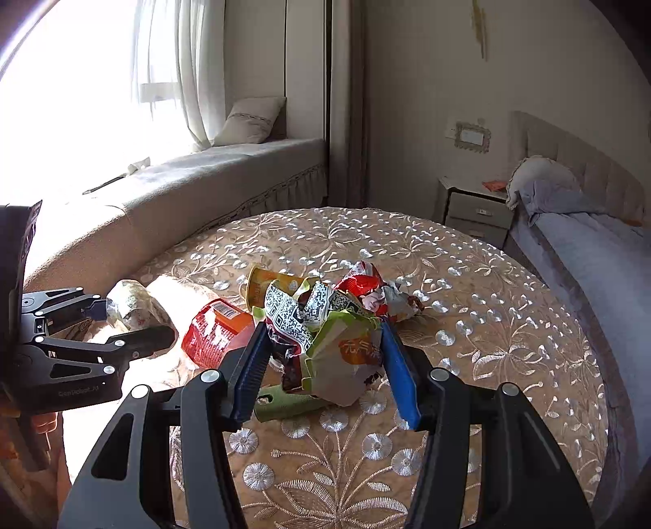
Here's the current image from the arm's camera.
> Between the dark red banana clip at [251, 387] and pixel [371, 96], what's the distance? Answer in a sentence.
This image doesn't seem to have a dark red banana clip in it.
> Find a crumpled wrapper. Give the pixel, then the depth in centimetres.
[326, 326], 9.9 centimeters
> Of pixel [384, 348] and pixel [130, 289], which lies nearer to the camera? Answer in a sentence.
Pixel [384, 348] is closer.
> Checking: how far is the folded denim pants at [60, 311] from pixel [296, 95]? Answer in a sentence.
I can't tell, because I don't see any folded denim pants.
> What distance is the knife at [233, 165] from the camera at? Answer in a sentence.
No knife in view, so I can't say.
